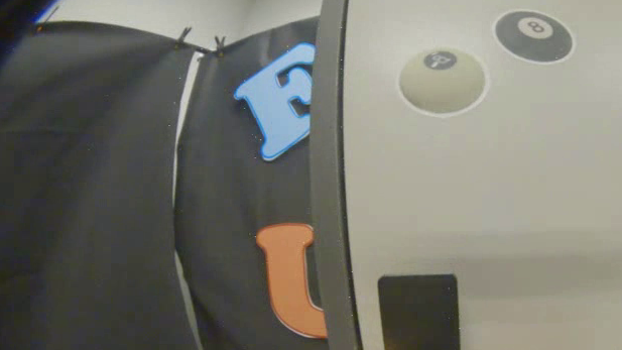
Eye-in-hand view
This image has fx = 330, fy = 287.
the surface at (238, 121) to the white shoe cabinet door located at (579, 229) dist ... 36.9 inches
direct distance the surface at (234, 229)–the surface at (618, 152) ... 32.6 inches
the surface at (234, 229) camera depth ... 32.9 inches
direct distance the surface at (229, 192)–the surface at (256, 204) ... 4.0 inches
farther from lens, the white shoe cabinet door located at (579, 229) or the surface at (229, 192) ... the surface at (229, 192)
